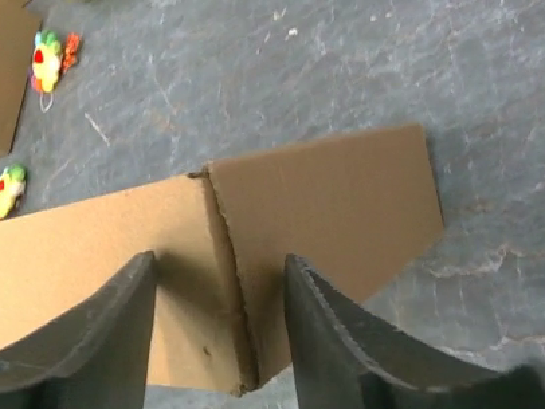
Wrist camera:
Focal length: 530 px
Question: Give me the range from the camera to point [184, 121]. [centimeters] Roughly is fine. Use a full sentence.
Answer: The distance between the lens and point [184, 121] is 43 centimeters.

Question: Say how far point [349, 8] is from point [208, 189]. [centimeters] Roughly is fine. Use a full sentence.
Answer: The actual distance between point [349, 8] and point [208, 189] is close to 27 centimeters.

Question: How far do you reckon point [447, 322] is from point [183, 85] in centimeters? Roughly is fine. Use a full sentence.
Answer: From point [447, 322] to point [183, 85] it is 29 centimeters.

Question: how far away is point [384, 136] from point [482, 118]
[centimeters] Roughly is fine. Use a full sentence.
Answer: Measured in 3D, the distance from point [482, 118] to point [384, 136] is 8 centimeters.

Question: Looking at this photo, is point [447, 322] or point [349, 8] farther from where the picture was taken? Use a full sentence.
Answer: Of point [447, 322] and point [349, 8], the one with the larger depth is point [349, 8].

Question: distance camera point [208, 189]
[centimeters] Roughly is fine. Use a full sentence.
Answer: Seen from the camera, point [208, 189] lies at a depth of 13 centimeters.

